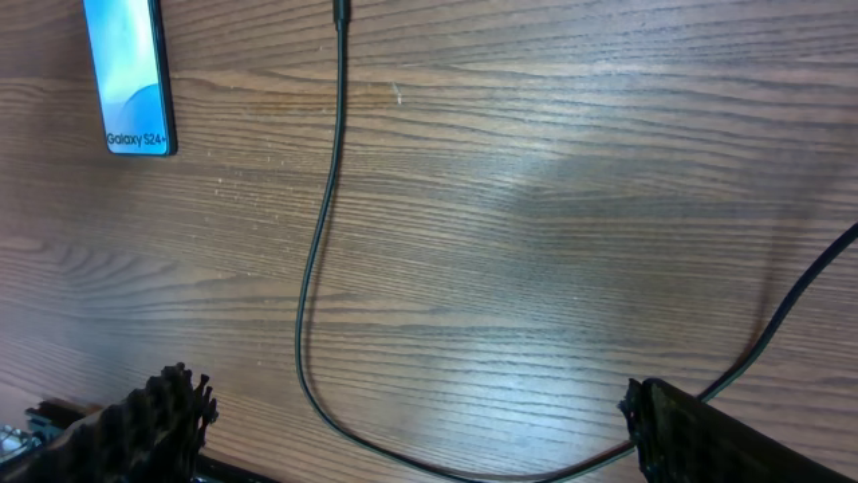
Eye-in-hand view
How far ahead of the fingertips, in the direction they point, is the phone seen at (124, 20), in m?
0.306 m
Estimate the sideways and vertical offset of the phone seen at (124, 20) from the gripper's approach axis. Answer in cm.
23.9 cm left / 8.7 cm up
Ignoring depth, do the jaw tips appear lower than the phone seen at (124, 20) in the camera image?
yes
